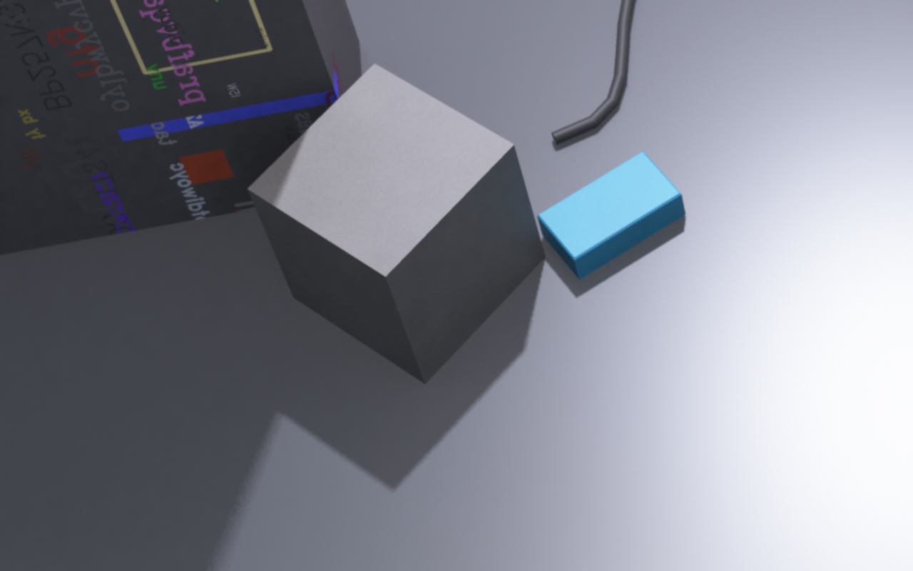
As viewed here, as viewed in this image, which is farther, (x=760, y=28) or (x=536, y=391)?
(x=760, y=28)

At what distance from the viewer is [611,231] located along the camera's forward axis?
2.319 ft

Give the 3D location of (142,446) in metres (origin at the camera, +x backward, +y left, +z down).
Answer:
(-0.708, 0.085, 0.043)

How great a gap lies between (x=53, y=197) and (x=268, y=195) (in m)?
0.08

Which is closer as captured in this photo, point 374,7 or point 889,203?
point 889,203

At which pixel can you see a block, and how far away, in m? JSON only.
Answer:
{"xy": [611, 215], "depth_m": 0.710}

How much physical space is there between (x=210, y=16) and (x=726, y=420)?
169 mm

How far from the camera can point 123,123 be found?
2.339 ft

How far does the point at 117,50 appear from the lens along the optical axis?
0.69 m

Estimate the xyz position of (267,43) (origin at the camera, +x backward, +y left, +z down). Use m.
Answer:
(-0.691, 0.050, -0.064)

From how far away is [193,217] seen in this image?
0.75 meters

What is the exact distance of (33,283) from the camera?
2.454ft

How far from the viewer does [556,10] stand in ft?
2.52

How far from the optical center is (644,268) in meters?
0.71

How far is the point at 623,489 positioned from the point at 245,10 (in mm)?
157

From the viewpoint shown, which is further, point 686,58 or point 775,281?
point 686,58

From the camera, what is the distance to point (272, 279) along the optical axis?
0.73 metres

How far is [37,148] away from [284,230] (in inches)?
3.07
